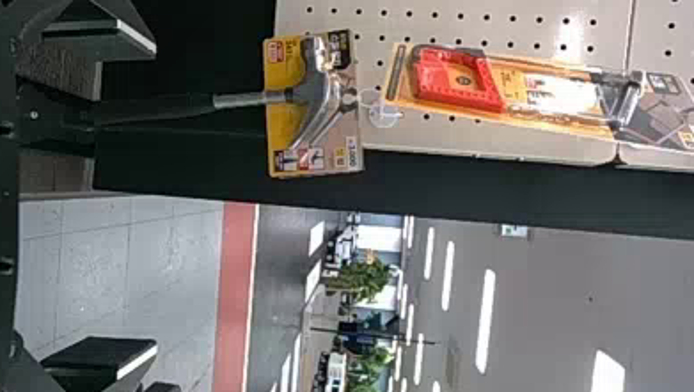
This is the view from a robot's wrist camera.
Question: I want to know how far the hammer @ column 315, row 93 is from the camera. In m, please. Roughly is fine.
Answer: 0.34

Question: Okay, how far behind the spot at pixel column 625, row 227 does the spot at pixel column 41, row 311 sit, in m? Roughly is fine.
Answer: 0.84

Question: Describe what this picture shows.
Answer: A sideways view of packaged tools hanging on a pegboard, with a large, brightly lit indoor space with plants in the background.

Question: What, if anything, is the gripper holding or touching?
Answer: The gripper isn't holding anything; its jaws look empty.

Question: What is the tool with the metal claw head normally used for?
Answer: Driving and pulling nails

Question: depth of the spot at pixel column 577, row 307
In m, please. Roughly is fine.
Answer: 2.69

